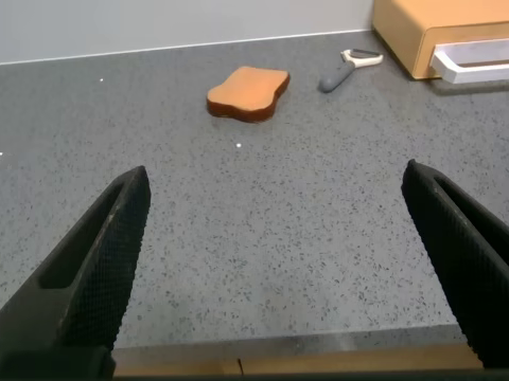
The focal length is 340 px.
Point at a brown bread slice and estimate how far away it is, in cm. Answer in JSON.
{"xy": [242, 100], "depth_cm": 45.8}
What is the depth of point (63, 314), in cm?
6.6
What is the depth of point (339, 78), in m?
0.50
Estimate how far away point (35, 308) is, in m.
0.07
